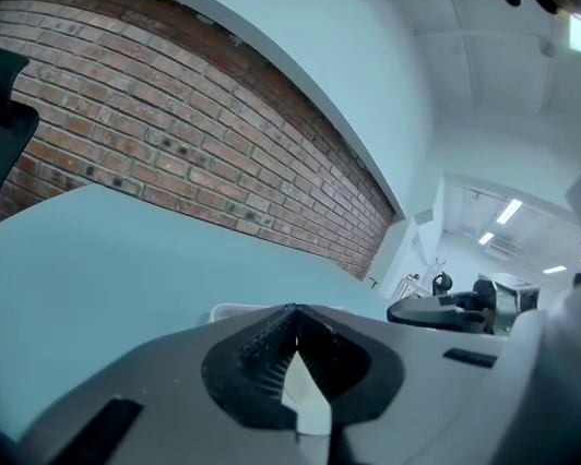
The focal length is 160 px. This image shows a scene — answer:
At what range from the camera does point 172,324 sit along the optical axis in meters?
0.168

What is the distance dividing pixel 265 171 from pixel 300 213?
1.007ft

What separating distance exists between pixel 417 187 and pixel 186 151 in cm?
211.3

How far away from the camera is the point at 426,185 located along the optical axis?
1484 millimetres

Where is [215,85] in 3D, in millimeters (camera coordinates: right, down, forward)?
(-279, -531, 444)

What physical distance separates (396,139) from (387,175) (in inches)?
11.84

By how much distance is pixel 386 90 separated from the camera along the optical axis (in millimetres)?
751

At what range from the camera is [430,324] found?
0.134 m

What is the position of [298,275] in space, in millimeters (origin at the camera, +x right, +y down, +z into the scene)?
(28, 149, 561)

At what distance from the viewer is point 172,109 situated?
1.333 ft

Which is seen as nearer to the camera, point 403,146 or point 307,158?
point 307,158

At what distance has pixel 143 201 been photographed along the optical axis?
18.37 inches

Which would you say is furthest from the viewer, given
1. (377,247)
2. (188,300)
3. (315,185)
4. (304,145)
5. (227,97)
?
(377,247)

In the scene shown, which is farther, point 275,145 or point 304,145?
point 304,145

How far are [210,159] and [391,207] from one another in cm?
174.0

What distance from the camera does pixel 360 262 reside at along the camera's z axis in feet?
5.124

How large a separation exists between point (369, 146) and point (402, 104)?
63.2 centimetres

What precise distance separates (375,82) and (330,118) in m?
0.429

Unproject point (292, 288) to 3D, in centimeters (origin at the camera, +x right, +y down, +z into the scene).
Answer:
(0.4, 15.4, 43.9)

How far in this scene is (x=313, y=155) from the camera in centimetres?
80.1

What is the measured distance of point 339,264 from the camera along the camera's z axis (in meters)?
1.319

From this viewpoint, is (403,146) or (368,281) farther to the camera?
(368,281)

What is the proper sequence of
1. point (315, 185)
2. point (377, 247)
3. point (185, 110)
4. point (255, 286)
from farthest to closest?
point (377, 247)
point (315, 185)
point (185, 110)
point (255, 286)
